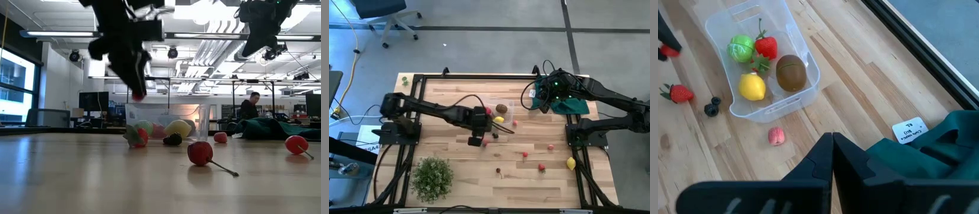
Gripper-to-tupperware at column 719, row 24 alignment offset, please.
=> Left by 209 mm; up by 79 mm.
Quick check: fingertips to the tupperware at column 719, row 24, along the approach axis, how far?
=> 341 mm.
